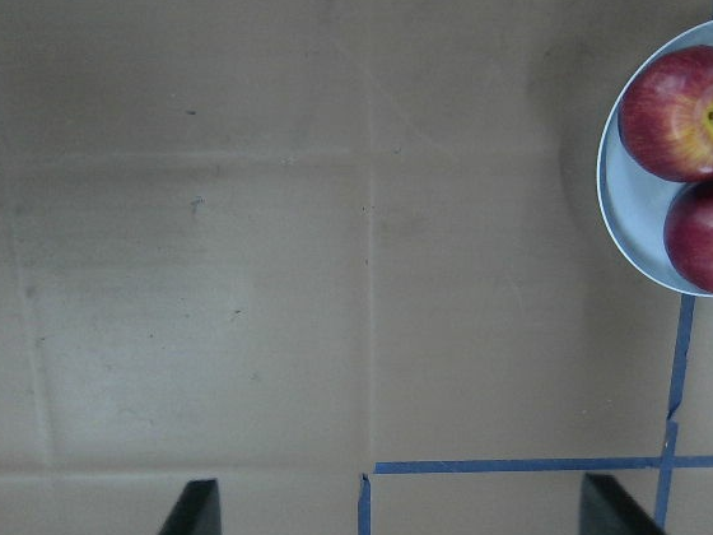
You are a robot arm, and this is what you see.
How far is the spot at pixel 464,178 from me, looking through this camera? Use a full sentence.
The image puts the spot at pixel 464,178 at a depth of 16.1 inches.
How far is the spot at pixel 698,359 from me, looking through this camera? Use a full sentence.
The image puts the spot at pixel 698,359 at a depth of 17.3 inches.
How far is the spot at pixel 695,302 from me, looking through this camera? Use a full sentence.
The image puts the spot at pixel 695,302 at a depth of 16.9 inches.
How far is the spot at pixel 183,354 from me, looking through this camera? Use a full sentence.
The image puts the spot at pixel 183,354 at a depth of 17.1 inches.
How far is the spot at pixel 167,353 from me, looking through this camera? Use a full sentence.
The image puts the spot at pixel 167,353 at a depth of 17.1 inches.
How far is the spot at pixel 88,396 from me, looking through this camera? Use a full sentence.
The image puts the spot at pixel 88,396 at a depth of 17.3 inches.
